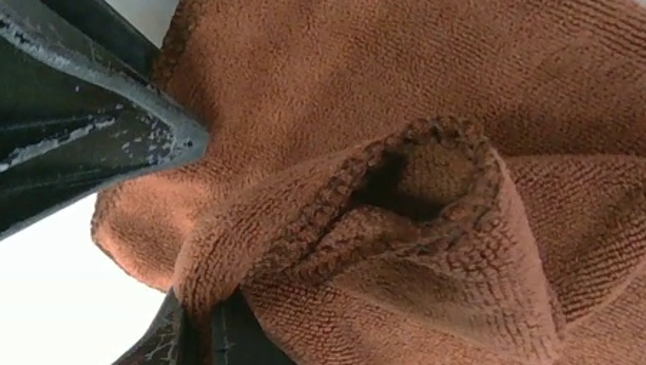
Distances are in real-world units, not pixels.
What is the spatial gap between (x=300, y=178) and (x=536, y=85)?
6.3 cm

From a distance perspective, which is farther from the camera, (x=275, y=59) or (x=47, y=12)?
(x=275, y=59)

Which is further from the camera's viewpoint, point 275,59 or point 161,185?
point 161,185

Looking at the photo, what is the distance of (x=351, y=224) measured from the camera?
139 millimetres

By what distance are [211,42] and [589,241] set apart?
0.106 m

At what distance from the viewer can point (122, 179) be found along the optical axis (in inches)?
5.78

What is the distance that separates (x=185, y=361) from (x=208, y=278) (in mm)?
32

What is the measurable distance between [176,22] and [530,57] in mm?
89

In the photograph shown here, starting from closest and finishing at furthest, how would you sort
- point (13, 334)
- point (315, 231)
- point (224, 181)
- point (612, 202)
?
point (315, 231) → point (612, 202) → point (224, 181) → point (13, 334)

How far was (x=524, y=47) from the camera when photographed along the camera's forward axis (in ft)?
0.503

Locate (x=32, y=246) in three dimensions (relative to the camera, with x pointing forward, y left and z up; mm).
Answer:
(224, 112, -25)

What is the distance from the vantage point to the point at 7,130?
0.391 feet

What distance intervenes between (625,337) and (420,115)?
0.261ft

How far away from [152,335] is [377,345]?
3.51 inches

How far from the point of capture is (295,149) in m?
0.173

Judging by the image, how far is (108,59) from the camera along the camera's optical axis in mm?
125

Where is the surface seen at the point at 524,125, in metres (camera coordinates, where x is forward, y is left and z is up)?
(0.160, -0.048, 0.014)

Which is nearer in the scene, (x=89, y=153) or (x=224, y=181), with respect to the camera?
(x=89, y=153)

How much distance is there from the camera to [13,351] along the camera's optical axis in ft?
0.833

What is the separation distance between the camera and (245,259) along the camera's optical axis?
12.5 cm

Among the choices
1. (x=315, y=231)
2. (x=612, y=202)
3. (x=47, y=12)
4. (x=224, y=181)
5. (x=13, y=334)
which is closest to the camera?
(x=47, y=12)

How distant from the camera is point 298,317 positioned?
6.05 inches

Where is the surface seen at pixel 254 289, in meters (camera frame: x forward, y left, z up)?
(0.134, 0.015, -0.023)
